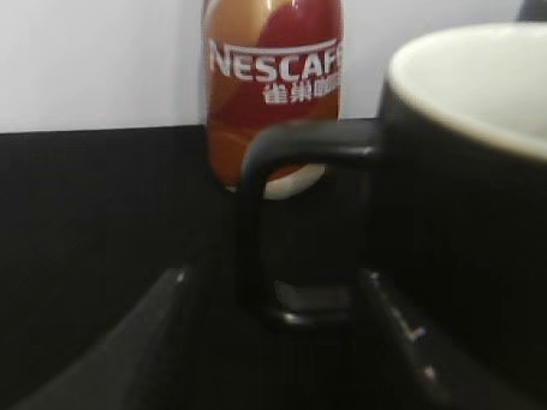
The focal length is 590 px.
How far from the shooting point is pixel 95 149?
0.906 feet

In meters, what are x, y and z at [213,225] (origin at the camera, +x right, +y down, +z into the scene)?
(-0.023, 0.008, 0.224)

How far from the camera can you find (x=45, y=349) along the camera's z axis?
0.173m

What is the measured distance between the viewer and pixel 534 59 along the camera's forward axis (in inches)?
5.70

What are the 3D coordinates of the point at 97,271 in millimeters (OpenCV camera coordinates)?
(-59, 22, 202)

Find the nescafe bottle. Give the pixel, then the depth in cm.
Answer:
(272, 41), 21.0 cm

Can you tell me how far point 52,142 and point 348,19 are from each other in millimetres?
155

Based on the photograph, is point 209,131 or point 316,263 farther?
point 209,131

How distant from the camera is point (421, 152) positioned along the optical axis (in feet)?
0.357

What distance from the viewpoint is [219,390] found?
16.2 centimetres

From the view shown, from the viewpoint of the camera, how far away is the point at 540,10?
19.9 cm

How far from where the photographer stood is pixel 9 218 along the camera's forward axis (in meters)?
0.227

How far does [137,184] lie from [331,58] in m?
0.096

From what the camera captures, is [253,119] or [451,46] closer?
[451,46]

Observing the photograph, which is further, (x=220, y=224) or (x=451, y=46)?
(x=220, y=224)

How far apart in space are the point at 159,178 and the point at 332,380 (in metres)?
0.125

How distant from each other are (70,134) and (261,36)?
12.9 centimetres

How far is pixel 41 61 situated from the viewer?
0.914 ft
